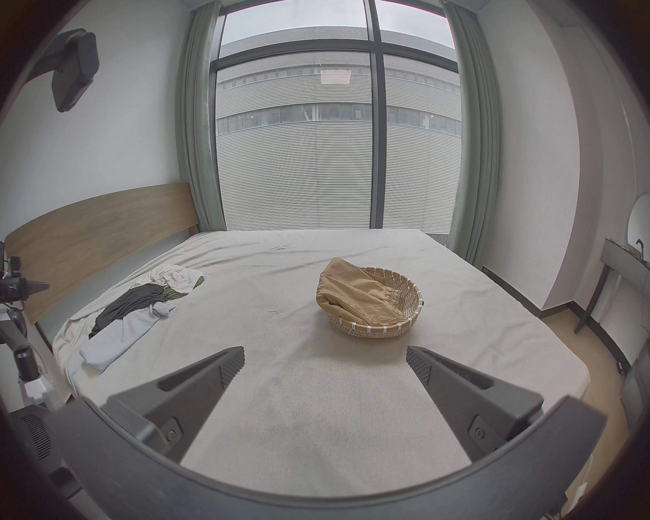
Camera-to-spot at (363,138) range? [feet]

4.0 feet.

Depth of the spot at (165,268) from the viewer? [feet]

2.1 feet.

What's the 3D distance the spot at (216,295) to the spot at (165,268)? [feet]

1.1 feet.

How far are the spot at (457,181) and the spot at (363,138) from each other? [feet]

2.9 feet.

Distance of the spot at (457,181) from the lens? [feet]

4.0 feet.

How far does the spot at (317,117) lie from the point of view of this shot? [feet]

3.8 feet.

